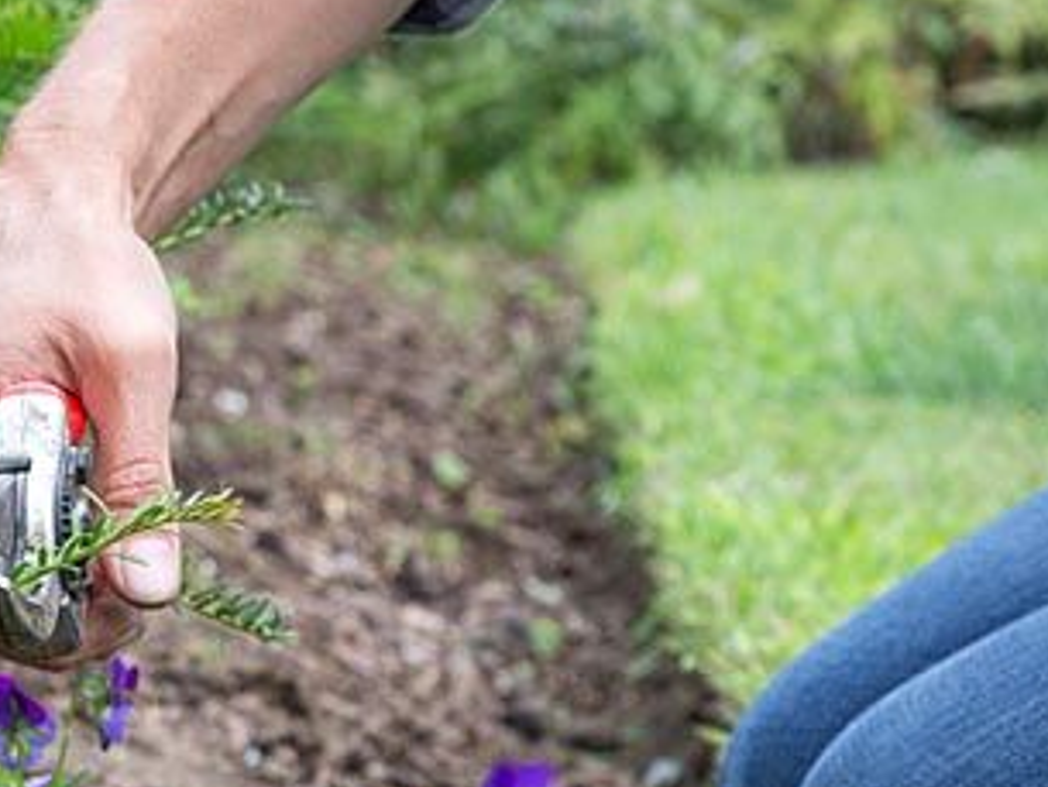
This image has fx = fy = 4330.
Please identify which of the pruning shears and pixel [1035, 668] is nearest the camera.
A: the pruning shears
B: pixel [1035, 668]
A
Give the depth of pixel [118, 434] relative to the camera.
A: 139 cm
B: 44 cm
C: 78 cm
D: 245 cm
A
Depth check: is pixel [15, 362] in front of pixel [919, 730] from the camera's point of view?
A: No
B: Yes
B
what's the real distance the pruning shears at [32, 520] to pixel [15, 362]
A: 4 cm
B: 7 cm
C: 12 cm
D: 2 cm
B
